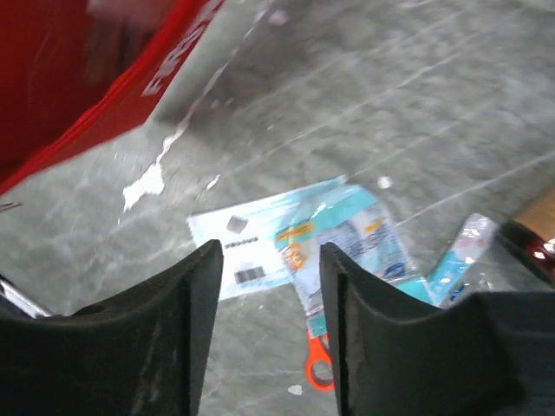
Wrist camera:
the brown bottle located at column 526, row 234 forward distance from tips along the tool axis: 0.7 in.
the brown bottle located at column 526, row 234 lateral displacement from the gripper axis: 5.0 in right.
